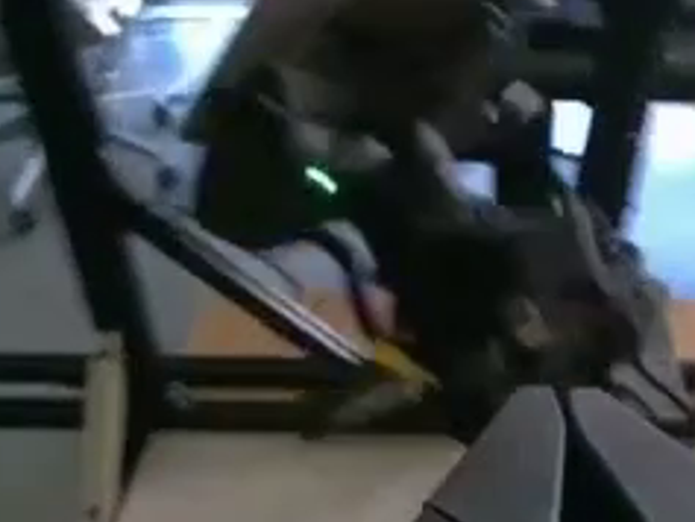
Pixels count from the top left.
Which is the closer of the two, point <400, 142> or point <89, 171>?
point <400, 142>

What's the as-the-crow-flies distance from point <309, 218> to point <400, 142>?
0.063 meters

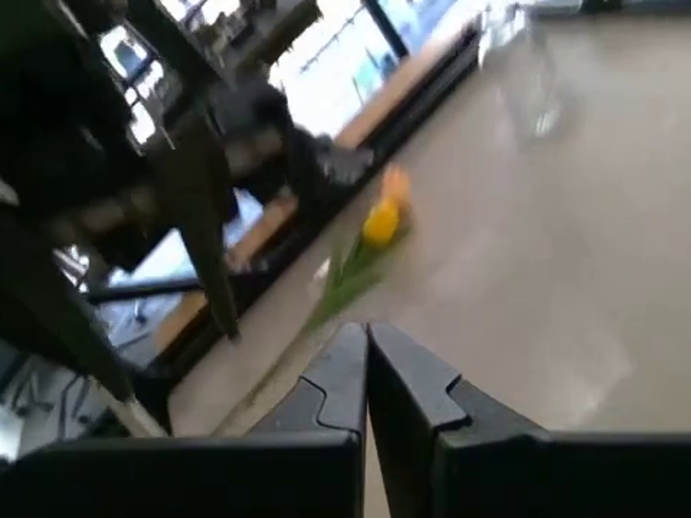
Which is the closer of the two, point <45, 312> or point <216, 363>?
point <45, 312>

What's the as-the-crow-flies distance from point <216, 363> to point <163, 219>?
0.452 meters

